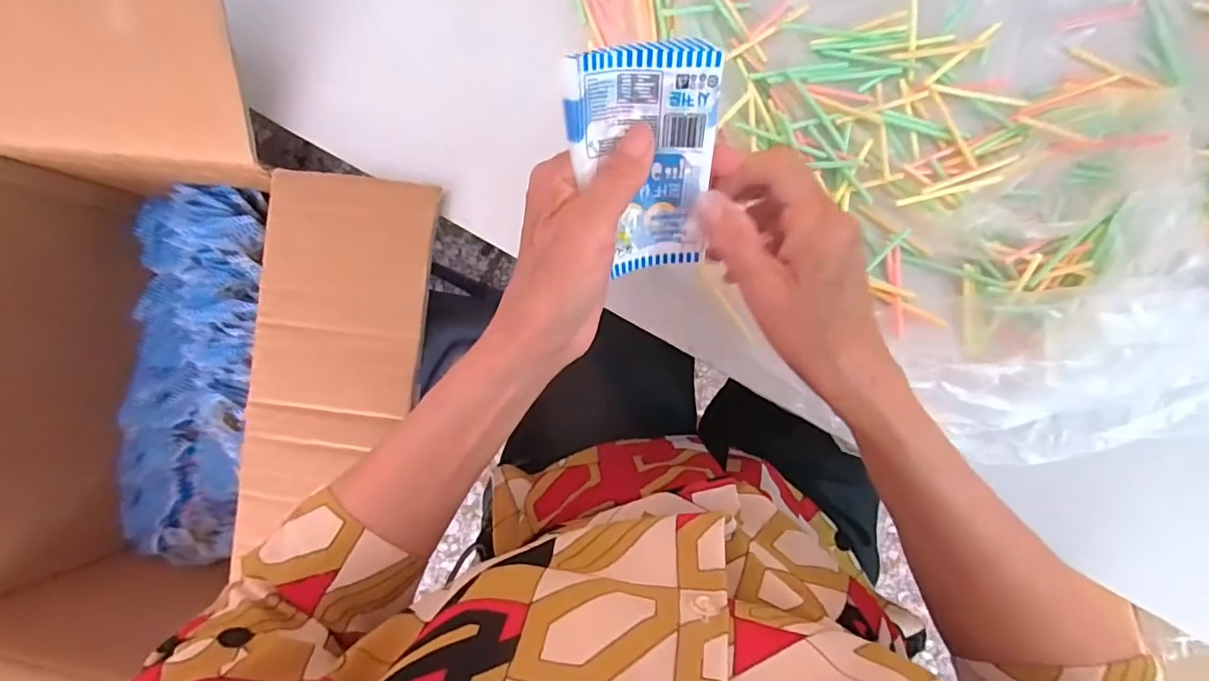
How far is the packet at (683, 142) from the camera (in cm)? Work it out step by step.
Endpoints: (639, 42), (639, 270)
Actual span ≈ 11.0 cm
Span in pixels = 270 − 42 = 228 px
Focal length ≈ 540 px
Distance from the camera = focal length × actual span ÷ span in pixels = 540 × 11.0 ÷ 228 = 26.1 cm
